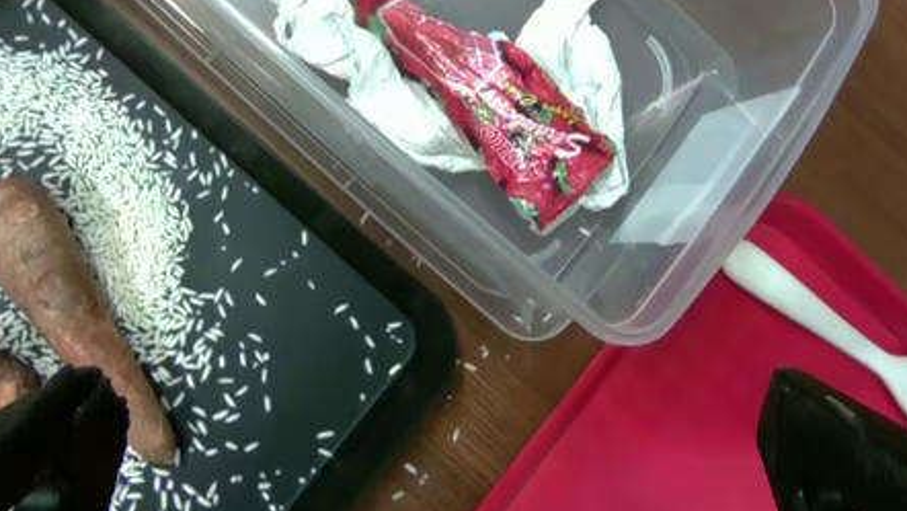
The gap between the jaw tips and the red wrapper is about 8.5 inches.
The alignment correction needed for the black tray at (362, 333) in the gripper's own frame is 1.4 inches to the left and 4.8 inches down.
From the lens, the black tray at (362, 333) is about 11.6 inches away.
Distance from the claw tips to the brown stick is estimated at 8.3 inches.
